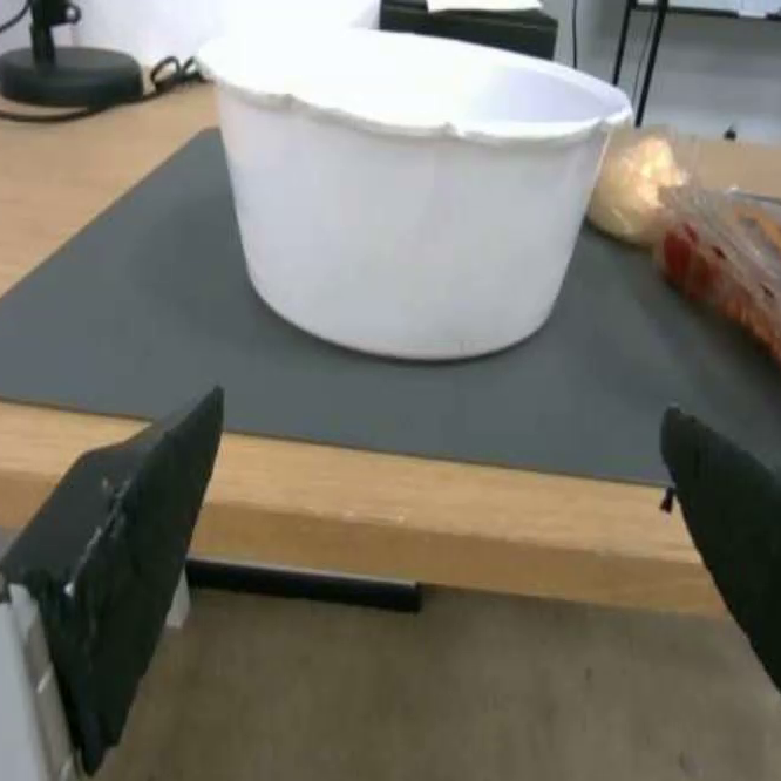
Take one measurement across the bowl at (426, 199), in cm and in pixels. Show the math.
Real size ≈ 18.1 cm
Edge pixels: (223, 147), (578, 238)
Size in pixels = √((578 - 223)² + (238 - 147)²) = 366 px
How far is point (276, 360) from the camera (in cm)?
28.1
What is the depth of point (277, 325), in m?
0.303
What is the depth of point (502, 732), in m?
1.042
